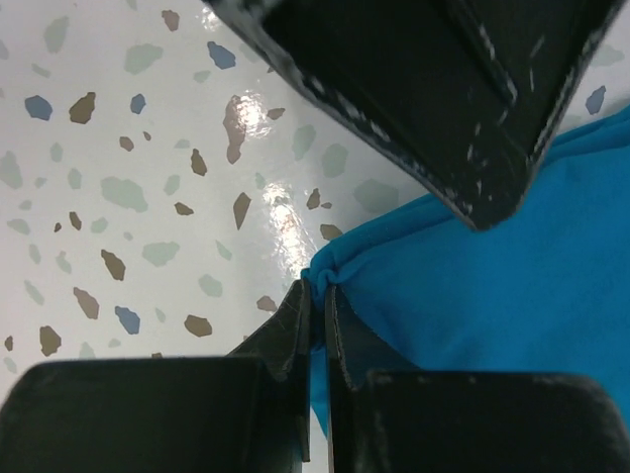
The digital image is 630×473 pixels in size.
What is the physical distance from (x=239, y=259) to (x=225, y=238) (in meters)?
0.013

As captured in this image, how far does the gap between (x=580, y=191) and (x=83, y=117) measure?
0.233 meters

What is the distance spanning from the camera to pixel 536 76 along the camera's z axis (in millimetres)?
71

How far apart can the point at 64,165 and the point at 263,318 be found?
0.134m

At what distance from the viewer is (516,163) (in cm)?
8.5

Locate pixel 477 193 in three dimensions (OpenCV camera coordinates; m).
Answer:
(0.037, -0.010, 0.090)

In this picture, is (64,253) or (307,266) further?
(64,253)

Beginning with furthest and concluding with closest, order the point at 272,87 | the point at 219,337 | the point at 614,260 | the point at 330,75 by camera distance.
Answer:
the point at 219,337 → the point at 272,87 → the point at 614,260 → the point at 330,75

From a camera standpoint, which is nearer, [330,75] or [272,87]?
[330,75]

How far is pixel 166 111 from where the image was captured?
0.197 meters

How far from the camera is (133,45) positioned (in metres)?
0.194

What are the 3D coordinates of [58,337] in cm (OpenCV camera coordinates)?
(-15.3, 6.0, 23.5)

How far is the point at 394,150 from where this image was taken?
75 millimetres

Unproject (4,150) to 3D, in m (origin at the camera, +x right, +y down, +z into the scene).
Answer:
(-0.169, -0.047, 0.217)

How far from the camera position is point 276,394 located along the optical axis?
44 millimetres

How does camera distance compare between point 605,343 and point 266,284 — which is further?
point 266,284

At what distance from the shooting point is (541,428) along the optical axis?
30 millimetres

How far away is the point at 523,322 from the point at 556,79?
0.118 metres

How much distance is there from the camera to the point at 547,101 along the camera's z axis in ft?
0.245

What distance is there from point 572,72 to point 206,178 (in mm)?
164

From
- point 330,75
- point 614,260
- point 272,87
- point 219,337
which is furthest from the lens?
point 219,337

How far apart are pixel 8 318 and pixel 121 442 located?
0.891 ft

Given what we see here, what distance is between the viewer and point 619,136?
0.156m
